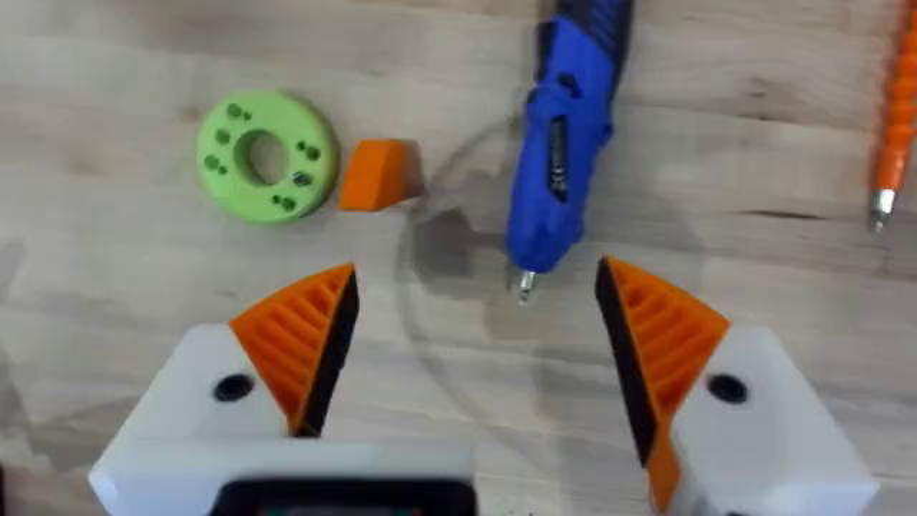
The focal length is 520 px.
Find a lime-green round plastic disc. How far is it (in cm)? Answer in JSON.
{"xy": [252, 113], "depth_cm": 33.9}
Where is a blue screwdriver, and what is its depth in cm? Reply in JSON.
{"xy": [583, 37], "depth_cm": 30.2}
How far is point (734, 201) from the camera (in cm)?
34.8
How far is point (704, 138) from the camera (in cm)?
34.3
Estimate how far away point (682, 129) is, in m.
0.343
